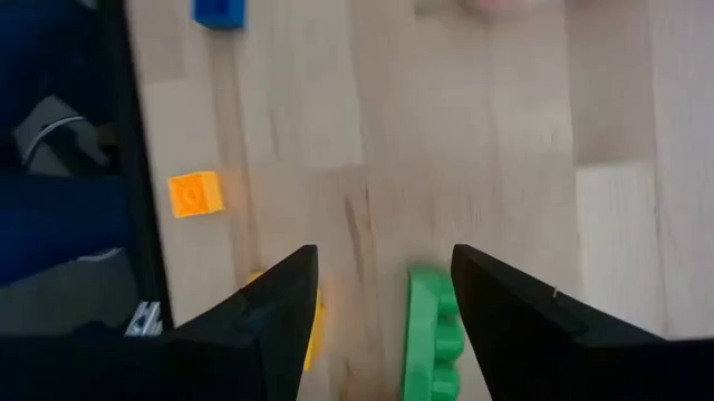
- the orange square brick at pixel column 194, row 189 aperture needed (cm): 3.7
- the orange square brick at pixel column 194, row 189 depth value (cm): 28.0
